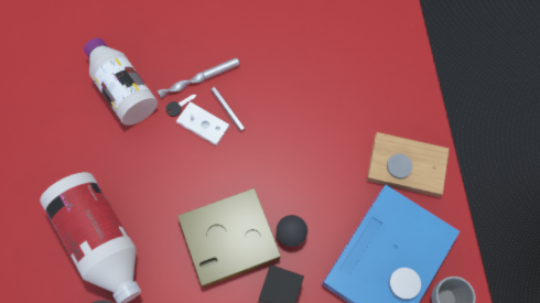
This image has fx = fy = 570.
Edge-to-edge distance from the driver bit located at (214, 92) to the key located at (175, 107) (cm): 2
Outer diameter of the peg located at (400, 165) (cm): 3
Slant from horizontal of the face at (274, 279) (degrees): 0
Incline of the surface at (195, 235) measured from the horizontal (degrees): 0
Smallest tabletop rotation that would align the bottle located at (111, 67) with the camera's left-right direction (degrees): 54
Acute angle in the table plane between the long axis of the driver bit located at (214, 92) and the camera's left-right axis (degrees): 55
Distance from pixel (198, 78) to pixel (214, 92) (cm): 3
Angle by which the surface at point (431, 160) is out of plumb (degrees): 90
